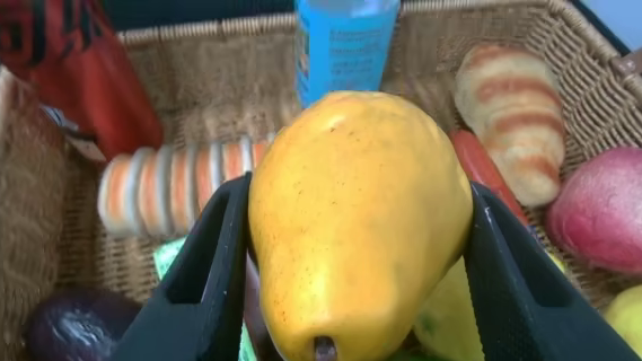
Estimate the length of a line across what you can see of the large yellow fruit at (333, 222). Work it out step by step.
Physical size ~ 5.9 cm
Endpoints: (256, 171), (432, 289)
Size in the image = sqrt((432 - 256)**2 + (289 - 171)**2) = 212 px
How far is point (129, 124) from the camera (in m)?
0.230
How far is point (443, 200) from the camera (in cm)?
10.2
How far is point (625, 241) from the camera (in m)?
0.191
